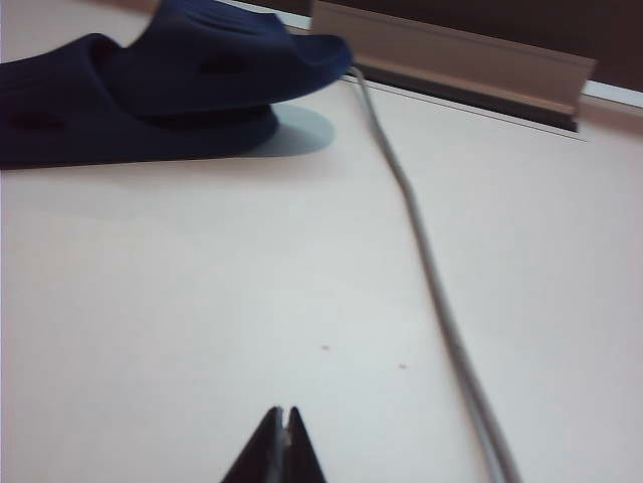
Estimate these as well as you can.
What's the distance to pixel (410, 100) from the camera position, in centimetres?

53 cm

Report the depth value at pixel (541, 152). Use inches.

18 in

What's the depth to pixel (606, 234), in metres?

0.35 m

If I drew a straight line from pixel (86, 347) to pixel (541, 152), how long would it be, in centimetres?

42 cm

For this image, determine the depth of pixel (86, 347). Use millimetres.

230 mm

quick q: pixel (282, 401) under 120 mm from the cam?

no

